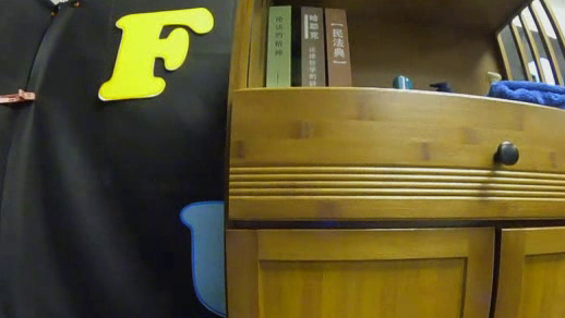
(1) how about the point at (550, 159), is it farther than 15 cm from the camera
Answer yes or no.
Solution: yes
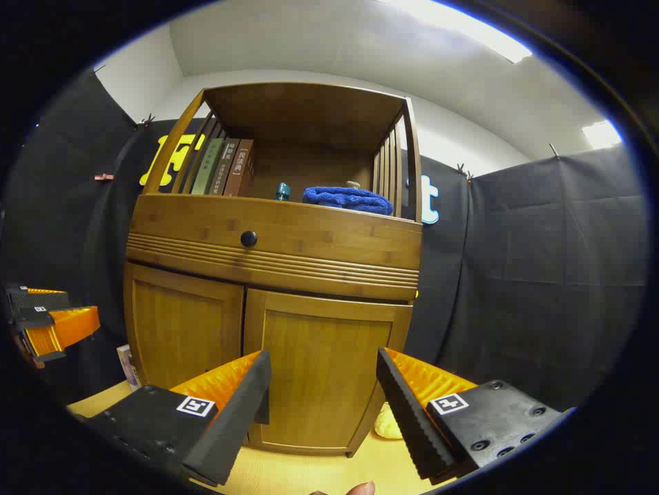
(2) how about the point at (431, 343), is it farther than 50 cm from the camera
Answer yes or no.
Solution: yes
